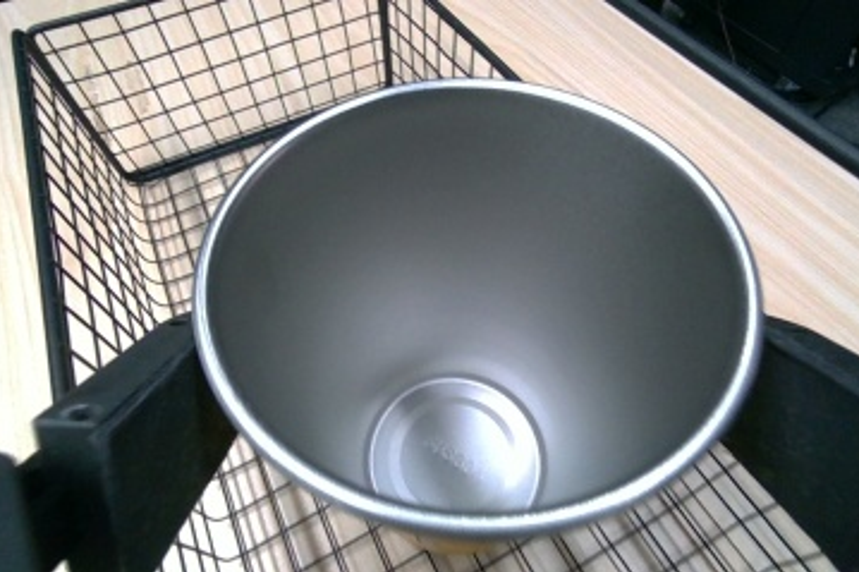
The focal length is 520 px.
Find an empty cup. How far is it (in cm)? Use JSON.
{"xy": [477, 297], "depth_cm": 11.0}
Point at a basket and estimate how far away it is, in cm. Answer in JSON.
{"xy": [34, 118], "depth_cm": 16.0}
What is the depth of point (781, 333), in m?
0.072
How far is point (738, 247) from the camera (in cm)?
7.1
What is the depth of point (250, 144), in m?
0.267
